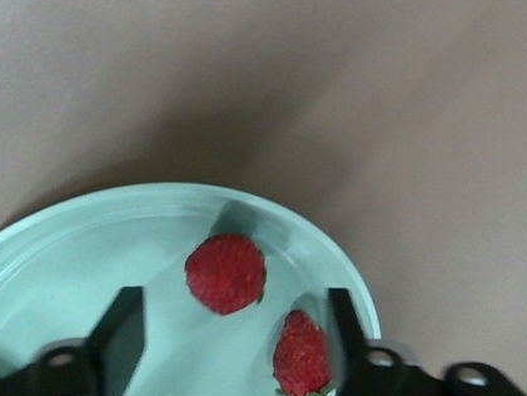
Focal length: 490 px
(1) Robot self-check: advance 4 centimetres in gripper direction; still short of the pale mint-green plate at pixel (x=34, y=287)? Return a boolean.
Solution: False
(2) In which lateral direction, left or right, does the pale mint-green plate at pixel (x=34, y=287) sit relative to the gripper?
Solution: Left.
